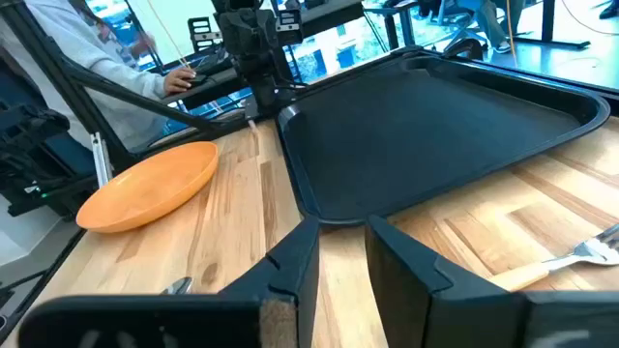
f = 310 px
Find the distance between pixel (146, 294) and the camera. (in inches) 13.6 inches.
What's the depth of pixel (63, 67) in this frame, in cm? 59.7 centimeters.
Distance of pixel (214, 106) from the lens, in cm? 108.7 centimeters.
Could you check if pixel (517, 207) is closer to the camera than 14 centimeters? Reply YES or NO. NO.
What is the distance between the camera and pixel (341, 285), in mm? 268 millimeters.
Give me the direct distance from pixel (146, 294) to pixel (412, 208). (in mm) 304 millimeters.
